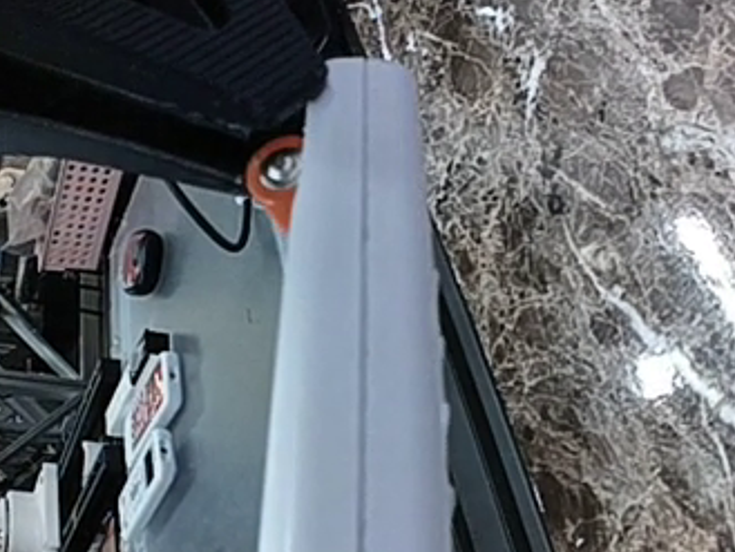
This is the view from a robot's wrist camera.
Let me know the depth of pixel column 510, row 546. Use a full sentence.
Pixel column 510, row 546 is at a depth of 27.0 centimeters.
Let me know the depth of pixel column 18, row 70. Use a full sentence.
Pixel column 18, row 70 is at a depth of 10.7 centimeters.
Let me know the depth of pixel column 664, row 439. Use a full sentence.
Pixel column 664, row 439 is at a depth of 22.1 centimeters.
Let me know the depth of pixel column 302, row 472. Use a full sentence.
Pixel column 302, row 472 is at a depth of 6.4 centimeters.
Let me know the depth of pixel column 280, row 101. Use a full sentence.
Pixel column 280, row 101 is at a depth of 9.7 centimeters.
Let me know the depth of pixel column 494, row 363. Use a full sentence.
Pixel column 494, row 363 is at a depth of 29.6 centimeters.
